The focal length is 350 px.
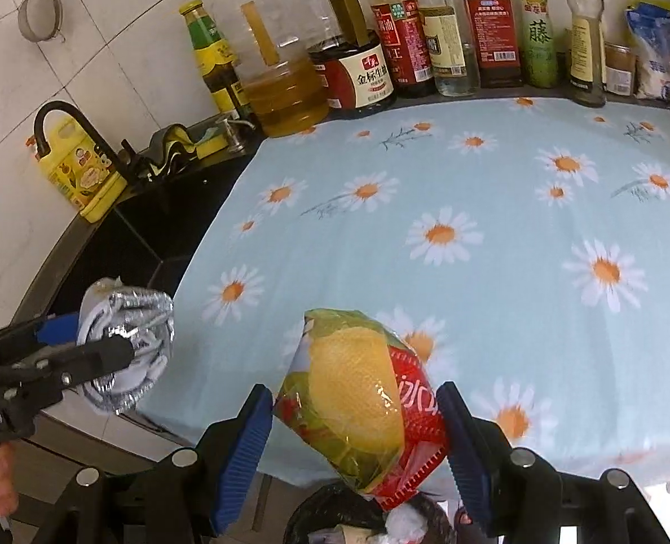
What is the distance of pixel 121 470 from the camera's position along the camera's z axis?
0.650m

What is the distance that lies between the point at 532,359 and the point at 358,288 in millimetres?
133

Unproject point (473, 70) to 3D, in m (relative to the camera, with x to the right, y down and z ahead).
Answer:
(0.183, -0.282, 0.391)

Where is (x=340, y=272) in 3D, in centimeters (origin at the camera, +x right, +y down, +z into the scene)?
(0.5, 0.0, 27.4)

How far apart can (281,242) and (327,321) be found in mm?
215

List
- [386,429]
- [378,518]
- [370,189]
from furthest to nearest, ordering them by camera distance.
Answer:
[378,518] > [370,189] > [386,429]

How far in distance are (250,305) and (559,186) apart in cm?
29.1

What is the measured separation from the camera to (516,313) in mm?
200

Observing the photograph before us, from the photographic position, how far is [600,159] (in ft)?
0.860

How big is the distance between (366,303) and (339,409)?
148mm

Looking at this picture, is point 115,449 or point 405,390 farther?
point 115,449

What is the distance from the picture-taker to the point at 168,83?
1.819ft

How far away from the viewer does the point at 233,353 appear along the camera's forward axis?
0.847 feet

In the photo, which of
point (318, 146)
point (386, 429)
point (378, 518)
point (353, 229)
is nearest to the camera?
point (386, 429)

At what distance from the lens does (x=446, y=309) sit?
22.0 centimetres

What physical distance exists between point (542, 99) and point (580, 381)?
387 millimetres

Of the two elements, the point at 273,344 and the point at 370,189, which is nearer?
the point at 273,344

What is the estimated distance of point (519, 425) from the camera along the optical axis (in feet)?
0.513

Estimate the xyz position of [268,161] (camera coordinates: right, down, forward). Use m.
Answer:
(-0.091, -0.152, 0.452)

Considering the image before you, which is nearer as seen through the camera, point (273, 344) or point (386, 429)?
point (386, 429)

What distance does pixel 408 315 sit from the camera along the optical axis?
0.748ft

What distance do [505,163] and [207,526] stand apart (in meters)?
0.348

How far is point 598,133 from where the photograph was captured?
288mm
